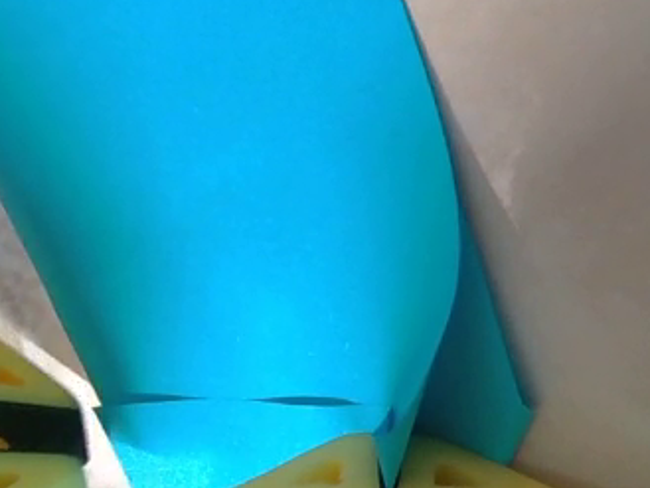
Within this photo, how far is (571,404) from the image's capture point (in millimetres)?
75

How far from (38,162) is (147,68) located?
0.041m

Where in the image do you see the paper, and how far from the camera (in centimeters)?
[190,137], 10.1 centimeters

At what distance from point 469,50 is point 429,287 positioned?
0.085 feet

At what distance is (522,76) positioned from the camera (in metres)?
0.065

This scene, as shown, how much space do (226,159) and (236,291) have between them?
0.020m

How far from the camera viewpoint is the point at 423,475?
8.1 centimetres

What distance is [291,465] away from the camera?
0.275ft

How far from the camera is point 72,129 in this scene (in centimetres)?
12.0

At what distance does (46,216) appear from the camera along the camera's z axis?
0.456 ft

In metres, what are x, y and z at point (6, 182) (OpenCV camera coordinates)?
(-0.057, -0.011, 0.145)

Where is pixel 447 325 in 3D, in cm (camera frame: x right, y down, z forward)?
(1.3, 0.8, 8.2)

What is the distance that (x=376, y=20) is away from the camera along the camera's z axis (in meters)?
0.074

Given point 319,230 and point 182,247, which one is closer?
point 319,230

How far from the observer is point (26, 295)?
167 millimetres

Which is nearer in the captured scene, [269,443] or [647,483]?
[647,483]

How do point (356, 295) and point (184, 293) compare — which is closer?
point (356, 295)
